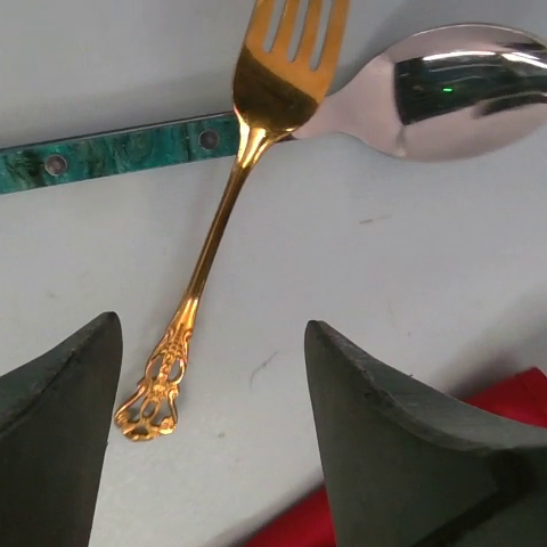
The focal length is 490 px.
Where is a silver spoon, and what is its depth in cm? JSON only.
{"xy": [465, 86], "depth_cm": 14.2}
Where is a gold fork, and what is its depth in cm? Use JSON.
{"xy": [280, 86], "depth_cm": 13.4}
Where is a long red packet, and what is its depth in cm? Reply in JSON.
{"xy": [525, 399], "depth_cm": 20.9}
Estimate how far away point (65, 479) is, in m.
0.101
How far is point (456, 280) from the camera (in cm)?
20.3
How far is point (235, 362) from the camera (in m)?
0.201
